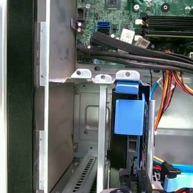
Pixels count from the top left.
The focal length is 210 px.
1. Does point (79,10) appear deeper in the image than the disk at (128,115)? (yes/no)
yes
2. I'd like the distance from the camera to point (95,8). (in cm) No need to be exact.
Roughly 29 cm.
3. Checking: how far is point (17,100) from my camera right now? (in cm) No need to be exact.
Roughly 15 cm from the viewpoint.
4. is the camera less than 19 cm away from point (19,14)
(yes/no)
yes
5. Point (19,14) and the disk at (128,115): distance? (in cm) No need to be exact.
The distance is about 10 cm.
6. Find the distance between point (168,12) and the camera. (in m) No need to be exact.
Its depth is about 0.27 m.
